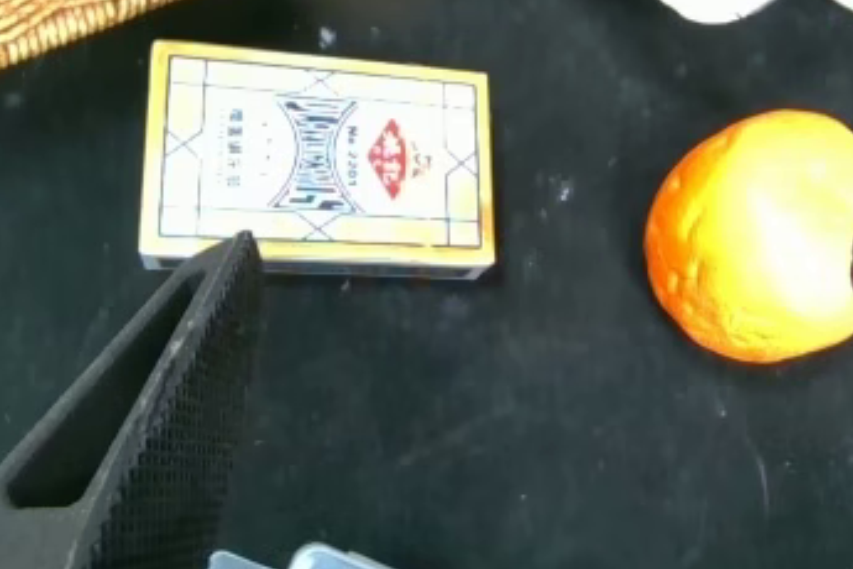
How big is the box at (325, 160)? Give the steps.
Real size ≈ 9.5 cm
Opposite edges: (145, 152), (491, 169)
Size in the image = √((491 - 145)² + (169 - 152)²) = 346 px
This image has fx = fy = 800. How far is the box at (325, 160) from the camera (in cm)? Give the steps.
Distance = focal length · real size / size in the image = 800 · 9.5 / 346 = 22.0 cm
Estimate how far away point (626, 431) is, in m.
0.247
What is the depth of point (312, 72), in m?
0.229
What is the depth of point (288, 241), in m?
0.216
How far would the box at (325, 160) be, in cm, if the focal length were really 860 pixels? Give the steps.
Distance = focal length · real size / size in the image = 860 · 9.5 / 346 = 23.6 cm
